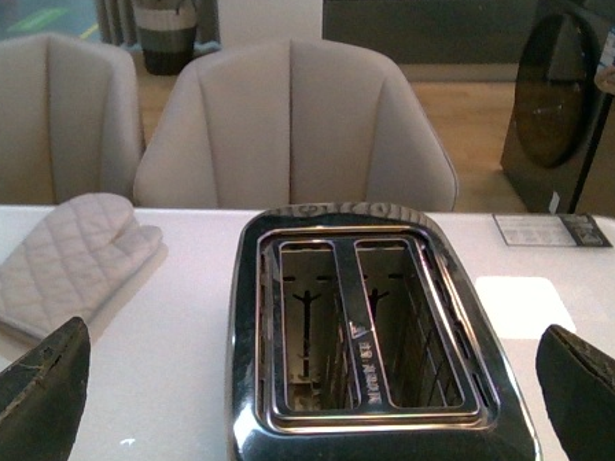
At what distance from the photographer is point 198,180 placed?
861 mm

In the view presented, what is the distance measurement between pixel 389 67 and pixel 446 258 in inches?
23.10

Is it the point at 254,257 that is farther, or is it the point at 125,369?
the point at 125,369

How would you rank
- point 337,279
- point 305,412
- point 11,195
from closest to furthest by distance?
point 305,412, point 337,279, point 11,195

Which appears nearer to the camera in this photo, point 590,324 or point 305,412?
point 305,412

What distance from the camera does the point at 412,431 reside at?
26.1cm

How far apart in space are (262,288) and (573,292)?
447 mm

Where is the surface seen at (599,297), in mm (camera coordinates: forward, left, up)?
(644, -330, -75)

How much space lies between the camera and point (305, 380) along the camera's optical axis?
45.1cm

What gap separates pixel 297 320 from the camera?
421 mm

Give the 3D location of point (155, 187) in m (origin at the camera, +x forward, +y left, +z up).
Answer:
(0.801, 0.227, 0.065)

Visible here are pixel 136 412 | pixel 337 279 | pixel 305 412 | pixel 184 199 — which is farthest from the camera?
pixel 184 199

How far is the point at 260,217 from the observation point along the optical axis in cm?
40.9

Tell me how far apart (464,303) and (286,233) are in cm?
13.0

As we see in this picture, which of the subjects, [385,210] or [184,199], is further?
[184,199]

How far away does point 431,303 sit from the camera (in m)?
0.345

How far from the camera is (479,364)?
11.76 inches

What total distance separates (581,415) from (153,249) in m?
0.605

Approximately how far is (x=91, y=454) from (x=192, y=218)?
37.1 centimetres

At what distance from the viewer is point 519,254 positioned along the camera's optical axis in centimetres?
70.2

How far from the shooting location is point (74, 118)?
908mm

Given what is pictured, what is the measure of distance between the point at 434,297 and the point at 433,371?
45 mm

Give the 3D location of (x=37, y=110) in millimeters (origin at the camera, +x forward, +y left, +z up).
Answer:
(919, 473, 211)
